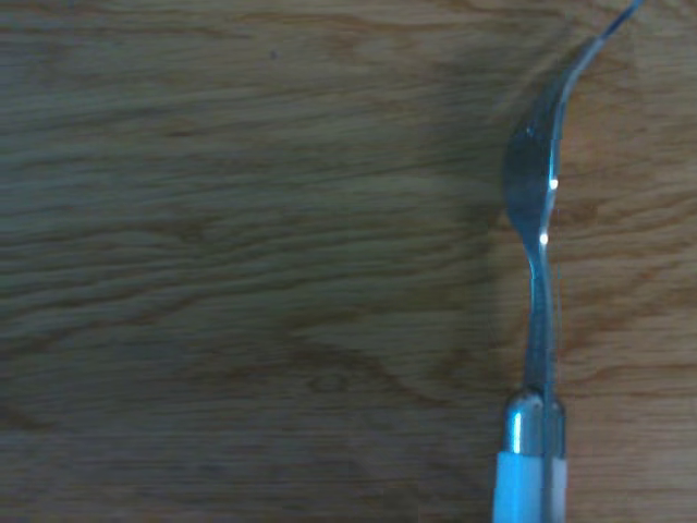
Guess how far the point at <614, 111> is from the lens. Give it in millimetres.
166 millimetres
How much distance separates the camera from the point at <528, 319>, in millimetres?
152 millimetres
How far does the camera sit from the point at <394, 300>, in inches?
6.0 inches
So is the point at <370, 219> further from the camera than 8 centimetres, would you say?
Yes
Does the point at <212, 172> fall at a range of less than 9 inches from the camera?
Yes
